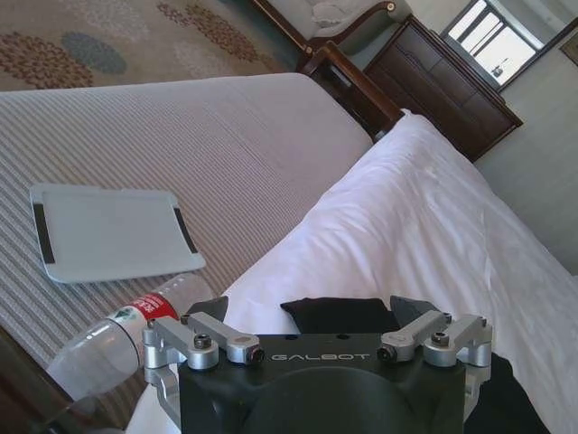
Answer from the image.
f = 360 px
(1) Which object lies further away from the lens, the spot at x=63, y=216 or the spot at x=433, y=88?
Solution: spot at x=433, y=88
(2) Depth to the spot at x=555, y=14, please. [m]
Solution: 2.637
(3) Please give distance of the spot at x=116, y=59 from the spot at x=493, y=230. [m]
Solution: 1.581
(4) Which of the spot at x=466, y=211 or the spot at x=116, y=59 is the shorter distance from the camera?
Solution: spot at x=466, y=211
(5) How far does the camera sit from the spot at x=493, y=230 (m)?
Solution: 0.988
